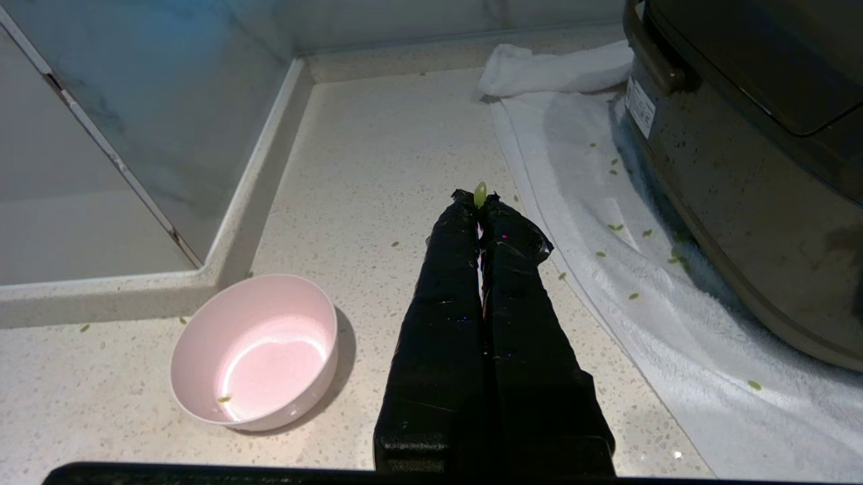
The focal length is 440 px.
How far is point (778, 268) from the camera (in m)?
0.260
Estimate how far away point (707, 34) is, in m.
0.276
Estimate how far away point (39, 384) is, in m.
0.354
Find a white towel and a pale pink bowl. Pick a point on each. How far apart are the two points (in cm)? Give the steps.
White towel: at (780, 432), depth ≈ 27.2 cm
Pale pink bowl: at (256, 356), depth ≈ 34.9 cm
Offset in the image plane ≈ 36.3 cm
Depth offset = 34.9 - 27.2 = 7.7 cm
Distance = √(offset in the image plane² + depth offset²) = √(36.3² + 7.7²) = 37.1 cm
